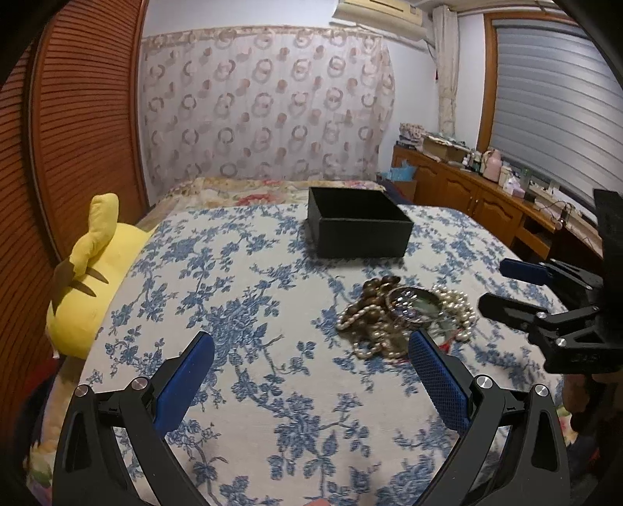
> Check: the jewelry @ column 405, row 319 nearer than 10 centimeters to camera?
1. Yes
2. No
2.
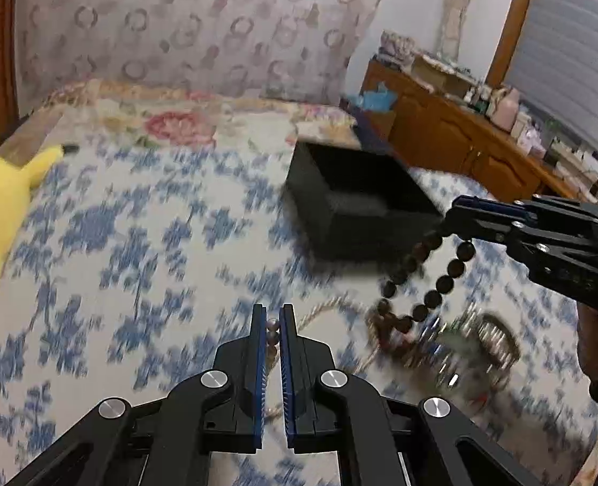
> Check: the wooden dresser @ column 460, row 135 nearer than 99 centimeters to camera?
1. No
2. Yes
1.
